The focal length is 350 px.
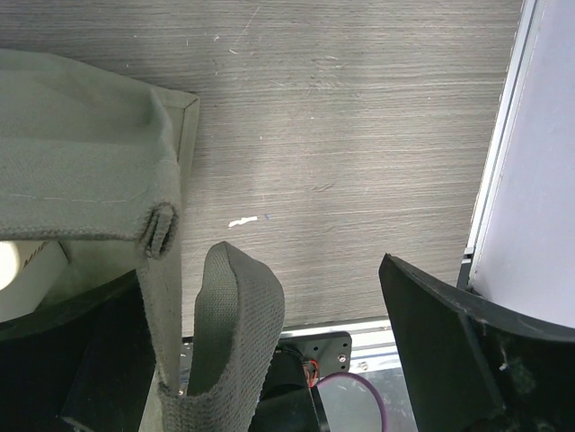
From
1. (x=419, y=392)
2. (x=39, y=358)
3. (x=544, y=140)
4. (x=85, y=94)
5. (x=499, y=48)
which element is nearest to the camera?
(x=39, y=358)

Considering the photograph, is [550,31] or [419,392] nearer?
[419,392]

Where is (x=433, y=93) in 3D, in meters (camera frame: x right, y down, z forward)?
(0.155, -0.131, 0.361)

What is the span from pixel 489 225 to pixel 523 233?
47mm

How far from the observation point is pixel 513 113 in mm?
403

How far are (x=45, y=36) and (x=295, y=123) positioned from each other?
0.224m

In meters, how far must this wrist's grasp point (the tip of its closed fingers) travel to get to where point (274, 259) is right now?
0.263

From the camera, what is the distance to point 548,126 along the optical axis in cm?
38.4

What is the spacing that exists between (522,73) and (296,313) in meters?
0.377

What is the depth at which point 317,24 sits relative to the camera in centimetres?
31.7

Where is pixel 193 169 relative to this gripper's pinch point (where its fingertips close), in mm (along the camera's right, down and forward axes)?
(-87, -68, 203)

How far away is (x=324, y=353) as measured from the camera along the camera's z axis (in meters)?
0.475

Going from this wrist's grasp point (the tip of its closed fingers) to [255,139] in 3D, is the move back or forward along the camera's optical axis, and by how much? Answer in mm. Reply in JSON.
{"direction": "forward", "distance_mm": 201}

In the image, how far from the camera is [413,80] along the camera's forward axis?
352 mm

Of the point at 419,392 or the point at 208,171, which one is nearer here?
the point at 419,392

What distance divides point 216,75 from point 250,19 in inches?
2.20

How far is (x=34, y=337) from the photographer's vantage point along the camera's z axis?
6.4cm

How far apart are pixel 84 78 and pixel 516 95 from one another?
17.25 inches

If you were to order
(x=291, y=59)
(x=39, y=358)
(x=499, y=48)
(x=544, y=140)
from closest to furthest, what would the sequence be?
(x=39, y=358) → (x=291, y=59) → (x=499, y=48) → (x=544, y=140)

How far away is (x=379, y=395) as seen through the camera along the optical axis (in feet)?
1.743

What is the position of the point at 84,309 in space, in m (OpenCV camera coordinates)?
(-0.049, 0.022, 0.086)

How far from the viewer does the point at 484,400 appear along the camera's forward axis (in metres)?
0.076

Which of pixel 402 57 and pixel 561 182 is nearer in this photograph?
pixel 402 57

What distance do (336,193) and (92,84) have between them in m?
0.254

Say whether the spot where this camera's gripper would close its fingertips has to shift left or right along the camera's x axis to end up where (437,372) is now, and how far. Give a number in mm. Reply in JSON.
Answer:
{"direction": "right", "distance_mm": 46}

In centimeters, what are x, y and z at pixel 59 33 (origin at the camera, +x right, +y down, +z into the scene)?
(-18.4, -15.4, 28.8)

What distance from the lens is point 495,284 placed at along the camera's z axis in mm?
490
